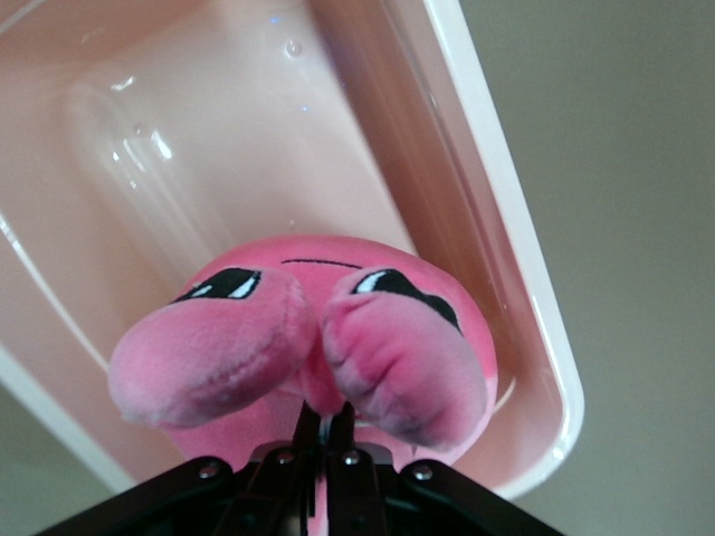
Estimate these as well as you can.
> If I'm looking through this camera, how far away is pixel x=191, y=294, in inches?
5.5 inches.
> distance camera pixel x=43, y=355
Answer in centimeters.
The depth is 19.5 centimeters.
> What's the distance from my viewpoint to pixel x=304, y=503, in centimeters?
I'd say 11.9 centimeters.
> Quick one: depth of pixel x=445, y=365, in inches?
Estimated at 4.9 inches.
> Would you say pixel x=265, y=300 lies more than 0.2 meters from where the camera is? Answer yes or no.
No
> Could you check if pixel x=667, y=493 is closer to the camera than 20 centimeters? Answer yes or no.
No
